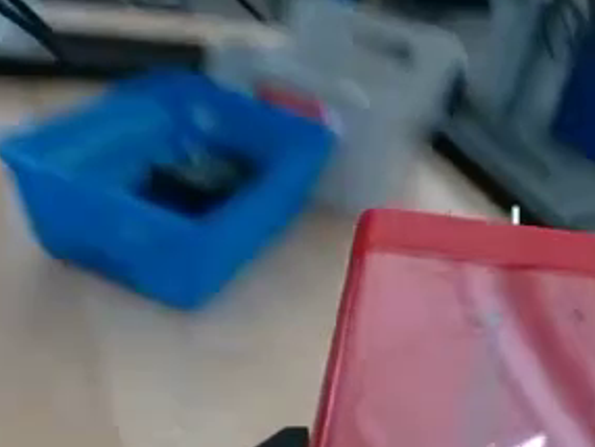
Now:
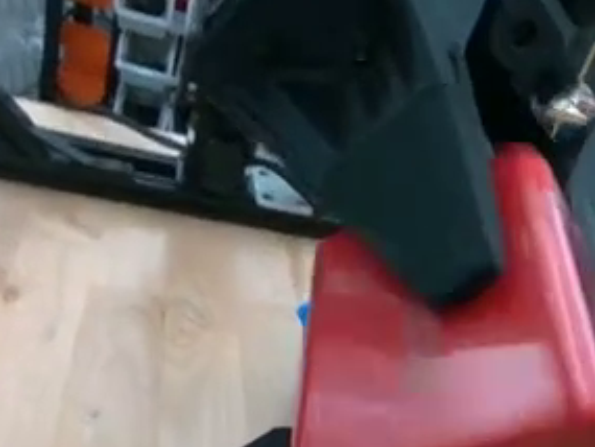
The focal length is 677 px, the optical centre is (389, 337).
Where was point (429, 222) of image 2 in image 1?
moved
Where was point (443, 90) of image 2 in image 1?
moved
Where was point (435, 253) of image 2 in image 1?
moved
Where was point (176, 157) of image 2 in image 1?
out of view
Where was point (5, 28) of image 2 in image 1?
out of view
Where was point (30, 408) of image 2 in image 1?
out of view
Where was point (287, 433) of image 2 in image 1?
on the gripper
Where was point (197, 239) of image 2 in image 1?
out of view
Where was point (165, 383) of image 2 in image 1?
out of view
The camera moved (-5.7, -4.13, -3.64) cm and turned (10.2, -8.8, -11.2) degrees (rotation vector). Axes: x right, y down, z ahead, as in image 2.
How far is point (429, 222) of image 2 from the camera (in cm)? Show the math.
Same point in image 1: it moved, so can't triangulate
Estimated depth ≈ 9.8 cm
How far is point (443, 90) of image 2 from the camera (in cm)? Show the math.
Same point in image 1: it moved, so can't triangulate
Estimated depth ≈ 10.4 cm
